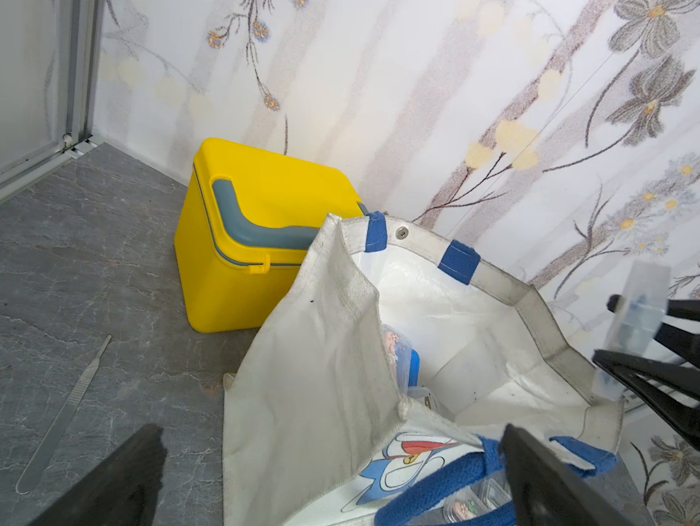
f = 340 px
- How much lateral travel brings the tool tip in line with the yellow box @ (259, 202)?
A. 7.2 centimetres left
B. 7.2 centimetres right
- A
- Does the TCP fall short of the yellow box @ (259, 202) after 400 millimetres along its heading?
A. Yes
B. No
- B
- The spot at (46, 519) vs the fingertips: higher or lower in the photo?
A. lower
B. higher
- A
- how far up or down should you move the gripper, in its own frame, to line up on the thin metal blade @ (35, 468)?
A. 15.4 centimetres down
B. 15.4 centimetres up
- A
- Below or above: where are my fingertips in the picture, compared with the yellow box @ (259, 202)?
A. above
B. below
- B
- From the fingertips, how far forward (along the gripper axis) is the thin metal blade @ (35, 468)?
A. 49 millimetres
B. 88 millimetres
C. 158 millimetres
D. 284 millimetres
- B
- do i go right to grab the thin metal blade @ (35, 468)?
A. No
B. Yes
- A
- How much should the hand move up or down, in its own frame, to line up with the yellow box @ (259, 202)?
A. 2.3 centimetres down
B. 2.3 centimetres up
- A
